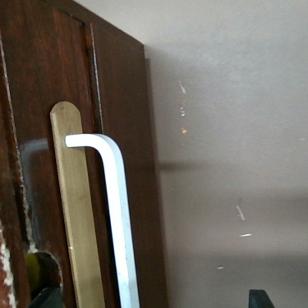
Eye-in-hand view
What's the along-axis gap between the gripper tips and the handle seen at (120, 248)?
~2.9 cm.
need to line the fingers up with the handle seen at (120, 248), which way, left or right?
Left.
